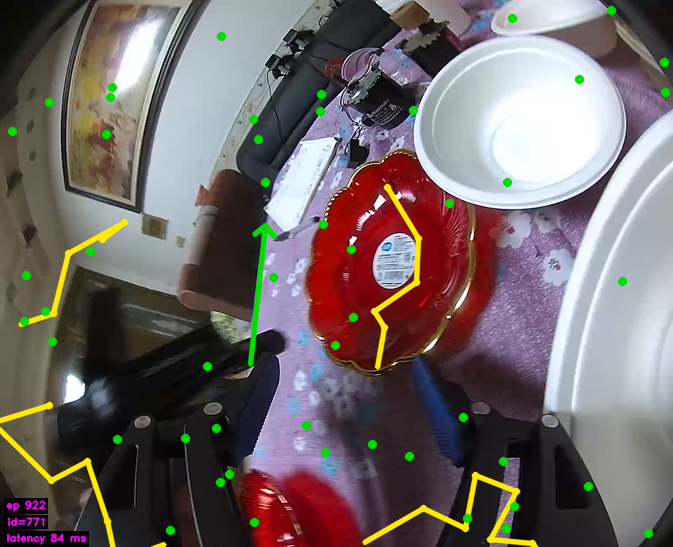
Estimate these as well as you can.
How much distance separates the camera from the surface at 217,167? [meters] 1.564
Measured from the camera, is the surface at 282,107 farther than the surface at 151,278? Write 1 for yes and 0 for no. 0
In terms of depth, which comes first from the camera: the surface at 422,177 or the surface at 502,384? surface at 502,384
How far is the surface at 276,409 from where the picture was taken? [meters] 0.284
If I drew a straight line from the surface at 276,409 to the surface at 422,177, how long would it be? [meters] 0.287
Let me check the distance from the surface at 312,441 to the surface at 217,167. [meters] 1.907
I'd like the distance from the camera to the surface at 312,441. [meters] 0.213
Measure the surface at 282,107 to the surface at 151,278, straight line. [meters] 2.736
